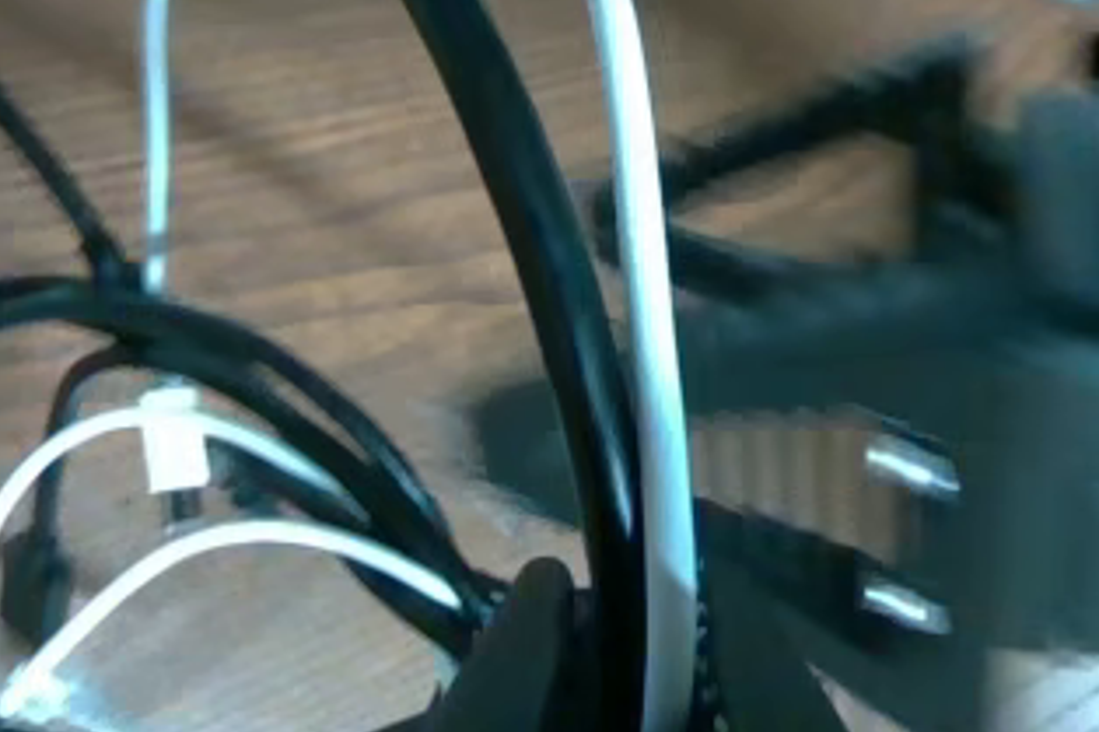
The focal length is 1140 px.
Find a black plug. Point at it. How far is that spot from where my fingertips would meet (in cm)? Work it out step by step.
Where the fingertips would meet: pixel (626, 624), depth: about 9.5 cm
Black plug: pixel (36, 586), depth: about 33.0 cm
Ahead = object depth - fingertip depth = 33.0 - 9.5 = 23.5 cm
Right of the fingertips: about -17.5 cm
Down from the fingertips: about 7.3 cm
Total distance = sqrt(ahead^2 + right^2 + down^2) = sqrt(23.5^2 + (-17.5)^2 + 7.3^2) = 30.2 cm
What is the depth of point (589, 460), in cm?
8.4
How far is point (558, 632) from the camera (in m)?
0.079
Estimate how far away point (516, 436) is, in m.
0.149
